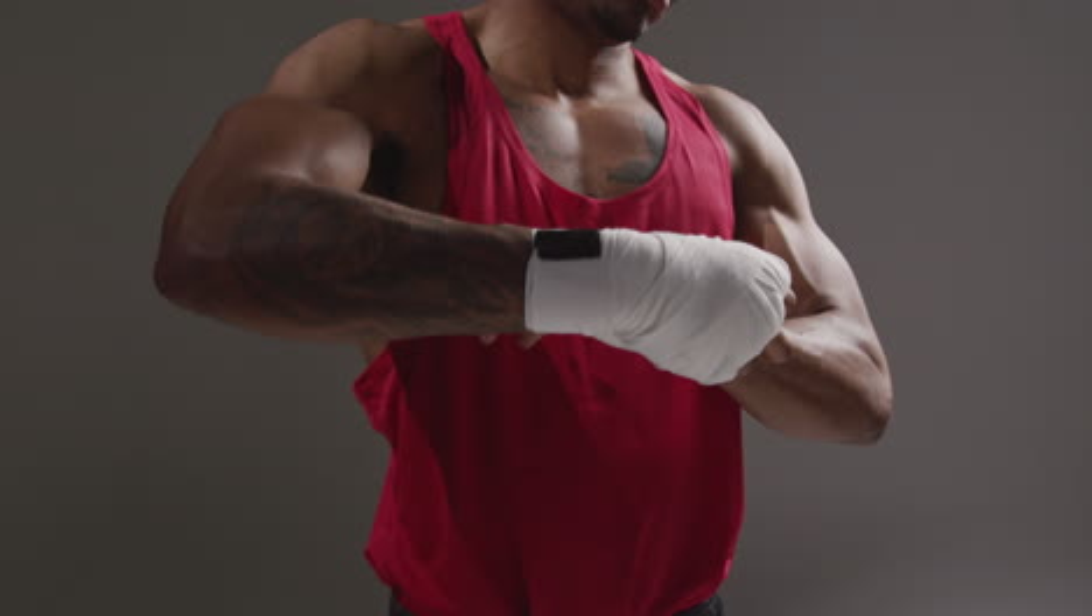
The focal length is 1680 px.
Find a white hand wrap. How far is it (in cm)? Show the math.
Position in the image: (666, 299)
Edges: (526, 288), (782, 309)
Apparent span = √((782 − 526)² + (309 − 288)²) = 257 px
True span ≈ 18.0 cm
Depth = focal length × true span ÷ apparent span = 1680 × 18.0 ÷ 257 = 117.7 cm
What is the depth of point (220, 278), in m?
1.15
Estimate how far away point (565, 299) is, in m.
1.14
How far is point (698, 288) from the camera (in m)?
1.17
